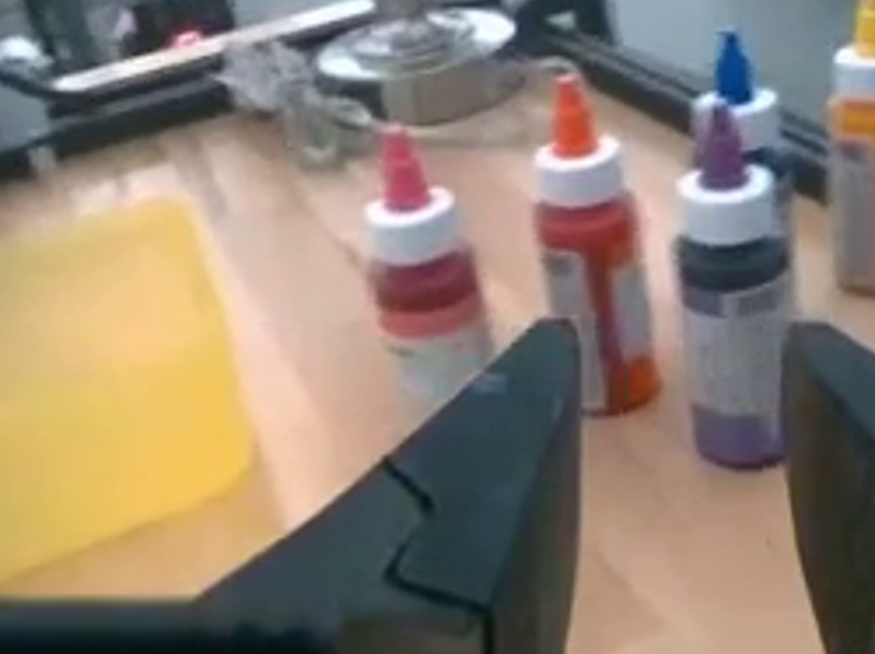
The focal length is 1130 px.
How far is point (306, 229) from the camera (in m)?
0.575
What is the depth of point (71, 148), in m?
0.716
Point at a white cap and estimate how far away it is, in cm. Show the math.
Pixel: (726, 215)
Edge pixels: (685, 209), (772, 203)
Apparent span = sqrt((772 - 685)**2 + (209 - 203)**2) = 87 px
Physical span ~ 2.5 cm
Distance from the camera = focal length * physical span / apparent span = 1130 * 2.5 / 87 = 32.5 cm
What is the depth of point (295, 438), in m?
0.416
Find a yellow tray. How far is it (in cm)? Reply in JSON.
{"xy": [43, 340], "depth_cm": 45.9}
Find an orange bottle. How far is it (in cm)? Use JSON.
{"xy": [873, 117], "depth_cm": 41.7}
